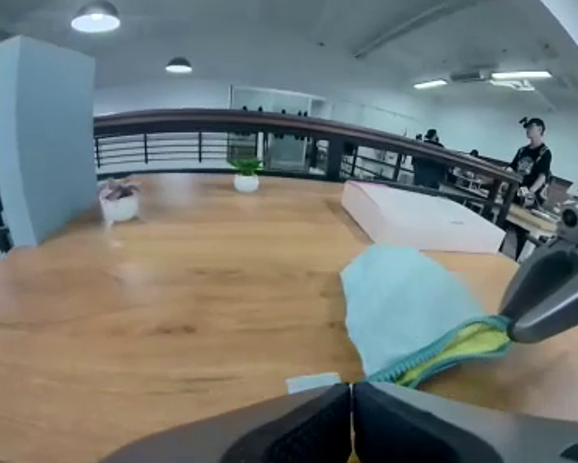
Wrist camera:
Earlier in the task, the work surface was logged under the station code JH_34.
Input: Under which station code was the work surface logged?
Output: Station code JH_34
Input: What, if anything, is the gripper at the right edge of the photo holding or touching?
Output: It is gripping the zippered edge of a light blue pouch with a yellow lining.
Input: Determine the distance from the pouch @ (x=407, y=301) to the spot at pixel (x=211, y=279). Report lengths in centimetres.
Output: 21.3
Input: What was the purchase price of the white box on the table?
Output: The photo cannot tell.
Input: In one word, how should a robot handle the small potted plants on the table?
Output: Gently
